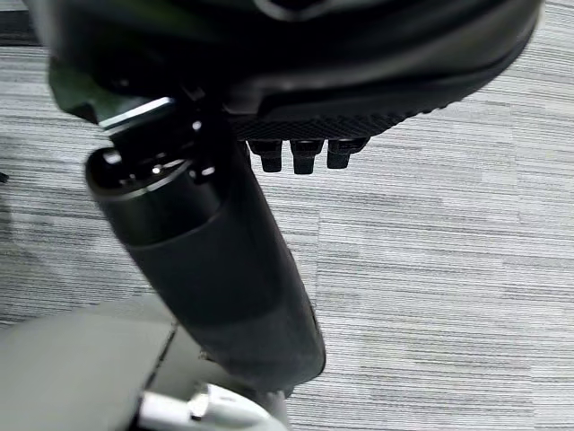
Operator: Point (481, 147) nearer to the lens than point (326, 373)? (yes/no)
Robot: No
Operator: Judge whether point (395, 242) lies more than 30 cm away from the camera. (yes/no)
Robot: Yes
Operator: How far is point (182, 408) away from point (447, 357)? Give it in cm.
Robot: 63.7 cm
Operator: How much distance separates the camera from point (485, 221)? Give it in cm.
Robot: 64.0 cm
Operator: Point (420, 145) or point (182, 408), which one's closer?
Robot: Point (182, 408)
